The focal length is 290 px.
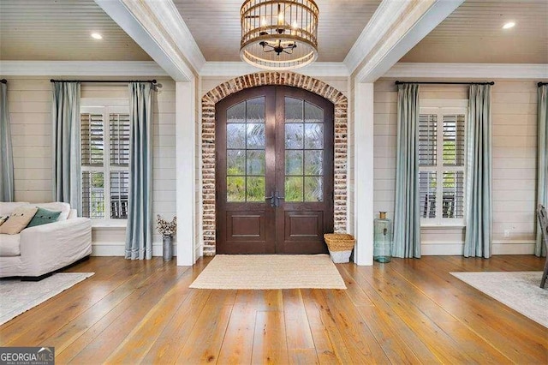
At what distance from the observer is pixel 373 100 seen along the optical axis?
455cm

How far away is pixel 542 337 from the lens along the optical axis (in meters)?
2.29

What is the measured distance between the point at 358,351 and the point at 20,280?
3.87 metres

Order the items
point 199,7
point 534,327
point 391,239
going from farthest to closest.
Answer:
point 391,239, point 199,7, point 534,327

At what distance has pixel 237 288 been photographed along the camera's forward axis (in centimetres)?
327

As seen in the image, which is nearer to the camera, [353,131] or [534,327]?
[534,327]

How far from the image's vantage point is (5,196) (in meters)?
4.40

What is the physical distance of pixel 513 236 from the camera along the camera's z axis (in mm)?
4699

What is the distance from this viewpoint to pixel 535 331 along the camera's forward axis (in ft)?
7.79

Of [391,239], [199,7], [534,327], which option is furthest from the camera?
[391,239]

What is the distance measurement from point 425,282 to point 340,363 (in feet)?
6.66

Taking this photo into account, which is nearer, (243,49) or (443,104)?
(243,49)

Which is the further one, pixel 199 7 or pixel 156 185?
pixel 156 185

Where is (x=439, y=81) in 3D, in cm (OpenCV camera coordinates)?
(265, -161, 459)

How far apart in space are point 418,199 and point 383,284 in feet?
5.52

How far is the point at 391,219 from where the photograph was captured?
459 cm

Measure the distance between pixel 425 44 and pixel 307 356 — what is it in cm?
397

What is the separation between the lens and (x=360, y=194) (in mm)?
4129

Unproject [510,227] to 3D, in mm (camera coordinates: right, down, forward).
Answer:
(3867, 734, 4695)

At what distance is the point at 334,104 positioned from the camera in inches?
181

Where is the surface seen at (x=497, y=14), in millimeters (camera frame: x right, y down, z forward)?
(2440, -1833, 3133)

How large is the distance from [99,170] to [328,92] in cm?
385

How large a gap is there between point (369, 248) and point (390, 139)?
5.83 ft
